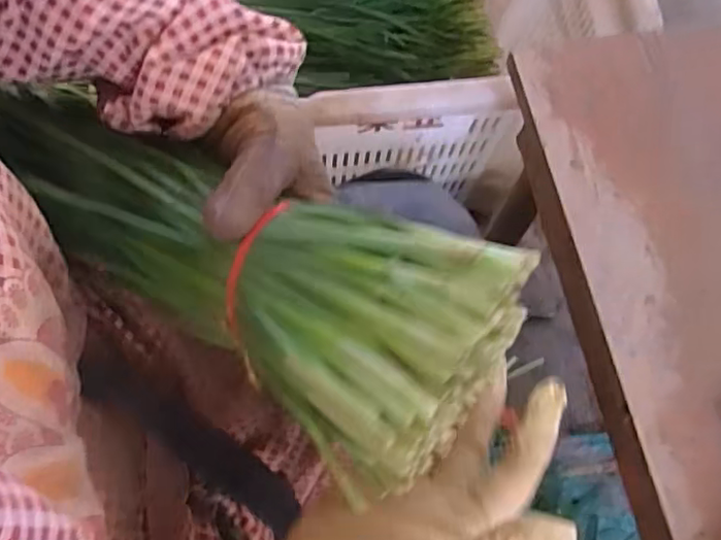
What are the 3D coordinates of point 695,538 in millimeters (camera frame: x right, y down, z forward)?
(188, 151, 371)

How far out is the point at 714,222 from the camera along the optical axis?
0.45 metres

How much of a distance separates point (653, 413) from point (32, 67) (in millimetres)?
399

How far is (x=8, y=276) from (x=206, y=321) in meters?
0.10

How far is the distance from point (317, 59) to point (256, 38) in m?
0.45

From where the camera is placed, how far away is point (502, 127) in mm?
630

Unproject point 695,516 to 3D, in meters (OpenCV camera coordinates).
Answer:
(0.190, 0.140, 0.376)

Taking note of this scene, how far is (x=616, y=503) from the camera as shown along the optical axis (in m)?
0.75

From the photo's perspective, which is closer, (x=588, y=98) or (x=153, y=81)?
(x=153, y=81)

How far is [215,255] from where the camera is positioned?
0.970 feet

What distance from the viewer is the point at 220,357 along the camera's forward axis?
0.38m

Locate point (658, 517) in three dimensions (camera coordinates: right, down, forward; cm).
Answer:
(17.2, 14.3, 38.2)

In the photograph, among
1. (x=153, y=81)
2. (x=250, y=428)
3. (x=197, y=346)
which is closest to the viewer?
(x=153, y=81)

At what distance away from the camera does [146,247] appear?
316 mm

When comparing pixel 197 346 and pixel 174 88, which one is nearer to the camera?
pixel 174 88

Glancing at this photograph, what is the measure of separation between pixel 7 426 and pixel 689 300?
39.1 cm

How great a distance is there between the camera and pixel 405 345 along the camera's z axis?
248 mm

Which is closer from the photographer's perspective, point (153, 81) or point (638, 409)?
point (153, 81)

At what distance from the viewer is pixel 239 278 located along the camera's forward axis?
0.939 feet

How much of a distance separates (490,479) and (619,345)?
0.15 m

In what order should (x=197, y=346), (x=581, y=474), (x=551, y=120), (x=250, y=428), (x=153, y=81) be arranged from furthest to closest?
(x=581, y=474) > (x=551, y=120) > (x=250, y=428) > (x=197, y=346) > (x=153, y=81)

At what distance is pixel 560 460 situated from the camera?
762mm

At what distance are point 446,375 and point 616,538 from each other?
0.61 meters
